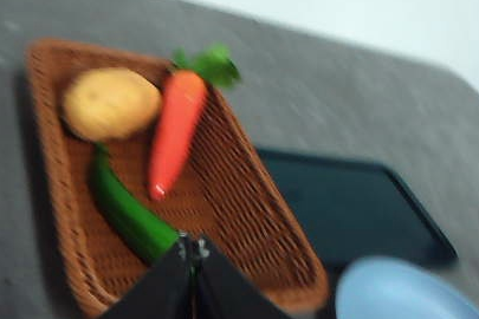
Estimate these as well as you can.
Quick question, how long is the potato at (110, 102)?
a: 0.02 m b: 0.03 m c: 0.06 m d: 0.09 m
Answer: d: 0.09 m
How wide do my fingers need to spread to hold the potato at (110, 102)?
a: 0.04 m b: 0.06 m
Answer: b: 0.06 m
Give the depth of the brown wicker basket at (263, 216) relative to the camera.
a: 0.69 m b: 0.28 m c: 0.18 m d: 0.44 m
Answer: d: 0.44 m
I'd like the distance from the camera to the orange carrot at (174, 130).
a: 0.68 m b: 0.48 m c: 0.97 m
Answer: b: 0.48 m
What's the camera's distance to the potato at (110, 102)?
a: 3.65 m b: 0.91 m c: 0.46 m d: 1.82 m
Answer: c: 0.46 m
How far does the camera sit from the long dark-green pepper at (128, 210)?
a: 0.88 m b: 0.40 m
Answer: b: 0.40 m
